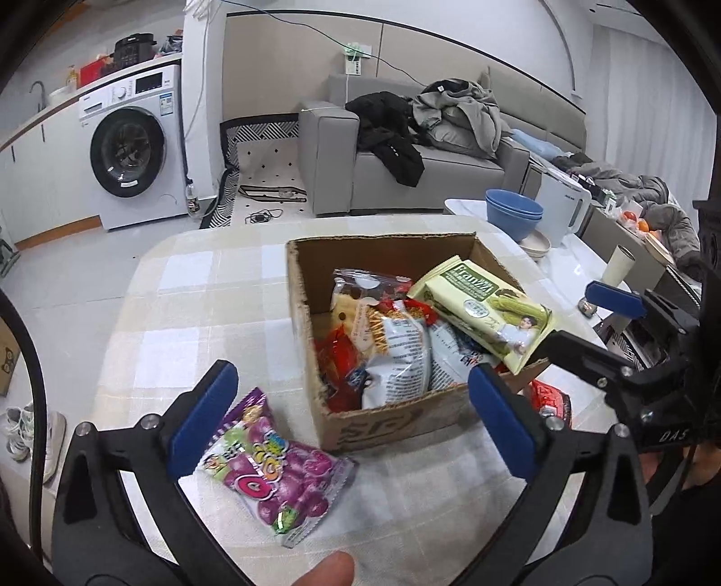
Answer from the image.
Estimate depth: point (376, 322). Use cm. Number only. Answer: 24.2
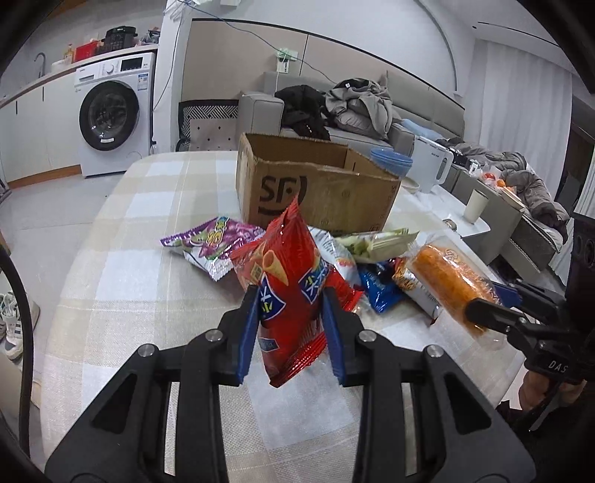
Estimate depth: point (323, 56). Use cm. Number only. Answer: 197.6
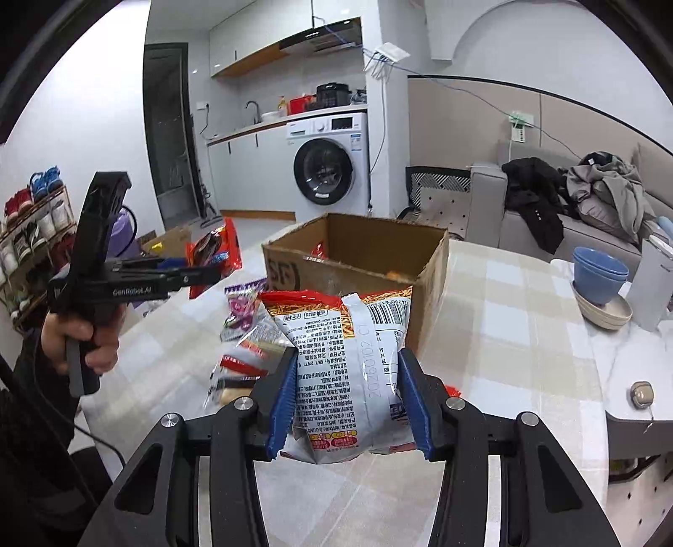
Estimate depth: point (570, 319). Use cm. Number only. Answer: 31.1
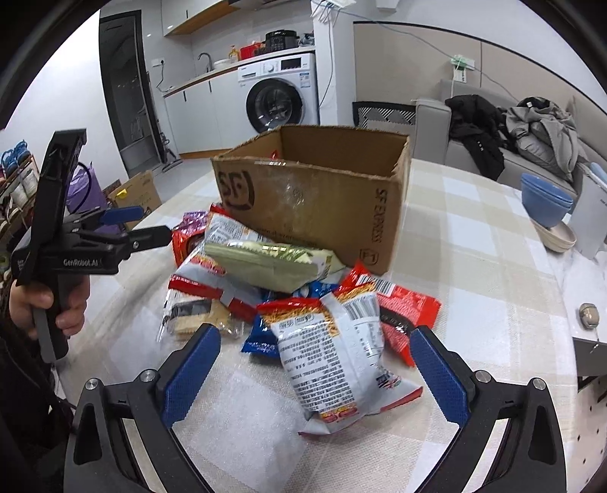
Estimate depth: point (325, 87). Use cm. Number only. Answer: 130.9
